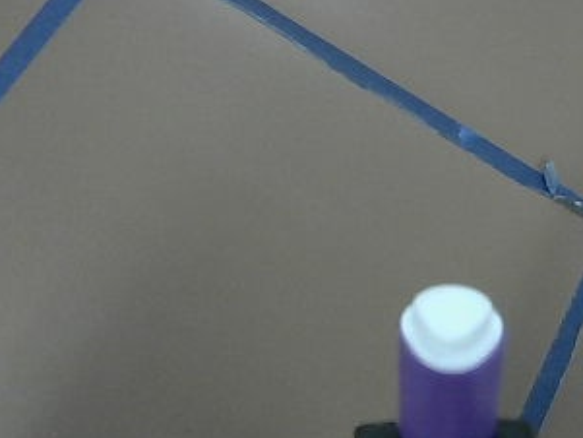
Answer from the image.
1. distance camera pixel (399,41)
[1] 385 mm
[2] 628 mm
[1] 385 mm
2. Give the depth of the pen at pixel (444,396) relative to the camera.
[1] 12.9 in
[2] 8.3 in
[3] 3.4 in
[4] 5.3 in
[4] 5.3 in
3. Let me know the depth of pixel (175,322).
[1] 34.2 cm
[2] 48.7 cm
[1] 34.2 cm
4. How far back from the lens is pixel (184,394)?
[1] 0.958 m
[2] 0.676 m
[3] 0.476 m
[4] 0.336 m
[4] 0.336 m
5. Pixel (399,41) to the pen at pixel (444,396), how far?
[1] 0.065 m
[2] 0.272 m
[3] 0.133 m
[2] 0.272 m
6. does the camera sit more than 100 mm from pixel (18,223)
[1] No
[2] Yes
[2] Yes
